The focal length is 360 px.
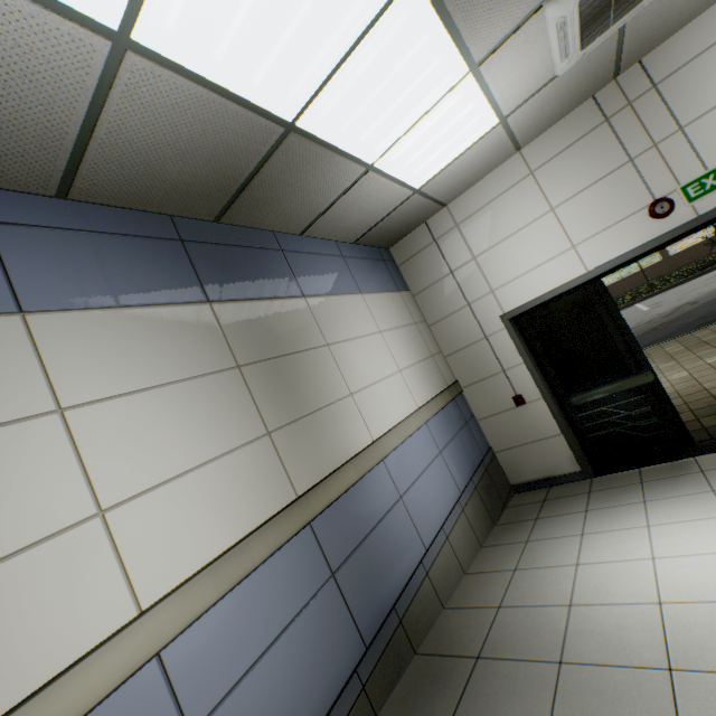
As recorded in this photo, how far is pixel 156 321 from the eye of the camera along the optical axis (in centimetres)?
215

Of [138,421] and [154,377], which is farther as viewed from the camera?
[154,377]

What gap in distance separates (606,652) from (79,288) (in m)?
3.43

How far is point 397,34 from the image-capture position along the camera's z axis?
2020 millimetres

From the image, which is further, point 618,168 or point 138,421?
point 618,168

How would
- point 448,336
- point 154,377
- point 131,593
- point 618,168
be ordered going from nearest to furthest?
point 131,593 < point 154,377 < point 618,168 < point 448,336

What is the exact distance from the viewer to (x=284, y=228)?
3418 millimetres

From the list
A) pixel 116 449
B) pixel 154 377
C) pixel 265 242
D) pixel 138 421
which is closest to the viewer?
pixel 116 449

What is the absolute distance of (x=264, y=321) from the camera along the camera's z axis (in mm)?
2818

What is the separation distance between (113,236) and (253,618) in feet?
7.60

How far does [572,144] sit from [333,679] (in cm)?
522

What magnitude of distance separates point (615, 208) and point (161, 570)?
4988 millimetres

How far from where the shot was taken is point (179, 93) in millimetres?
1773

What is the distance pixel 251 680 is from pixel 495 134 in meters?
4.62

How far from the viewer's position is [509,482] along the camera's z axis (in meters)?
4.97

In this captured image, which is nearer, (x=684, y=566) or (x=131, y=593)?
(x=131, y=593)

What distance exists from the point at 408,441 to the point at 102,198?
3.09 metres

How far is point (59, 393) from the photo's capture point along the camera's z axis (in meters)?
1.66

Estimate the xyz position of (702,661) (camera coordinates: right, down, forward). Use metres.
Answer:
(1.60, 1.42, 1.67)

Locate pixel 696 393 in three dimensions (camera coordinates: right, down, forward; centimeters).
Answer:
(496, 52, 525)

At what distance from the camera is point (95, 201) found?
2.15 m

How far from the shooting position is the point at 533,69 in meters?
2.88

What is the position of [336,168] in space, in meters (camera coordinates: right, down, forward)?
(-0.18, -1.54, 2.91)
